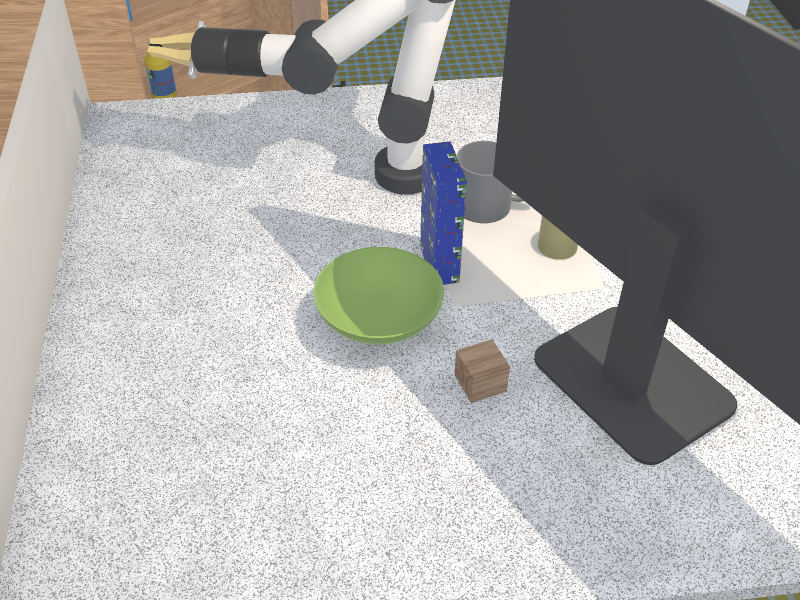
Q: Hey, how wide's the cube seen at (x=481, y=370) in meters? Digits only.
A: 0.07
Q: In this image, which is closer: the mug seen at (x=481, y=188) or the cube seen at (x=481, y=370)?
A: cube
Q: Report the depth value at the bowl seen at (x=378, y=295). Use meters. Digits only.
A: 1.31
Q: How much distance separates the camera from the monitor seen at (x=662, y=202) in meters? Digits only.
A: 1.02
